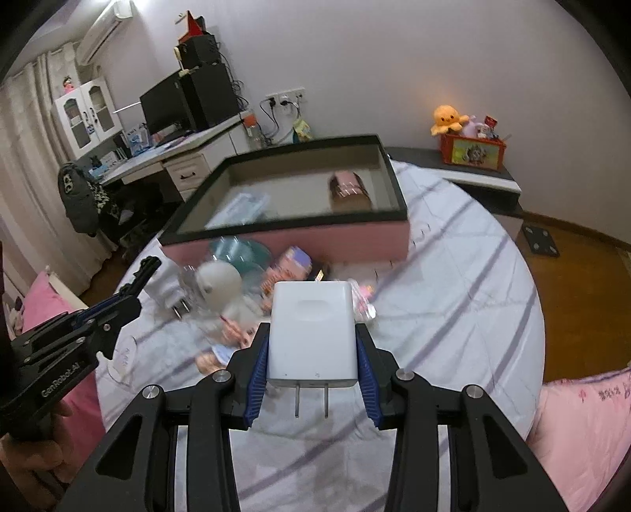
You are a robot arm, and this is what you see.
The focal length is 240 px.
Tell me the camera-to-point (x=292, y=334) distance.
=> 10.4 cm
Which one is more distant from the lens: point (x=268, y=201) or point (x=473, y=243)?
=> point (x=268, y=201)
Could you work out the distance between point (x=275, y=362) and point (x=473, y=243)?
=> 24.0 cm
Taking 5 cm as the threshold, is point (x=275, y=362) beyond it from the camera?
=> yes
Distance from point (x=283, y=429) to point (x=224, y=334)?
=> 8.2 cm
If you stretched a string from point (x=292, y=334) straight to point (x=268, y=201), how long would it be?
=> 23.2 cm
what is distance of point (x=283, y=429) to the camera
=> 14.5 cm
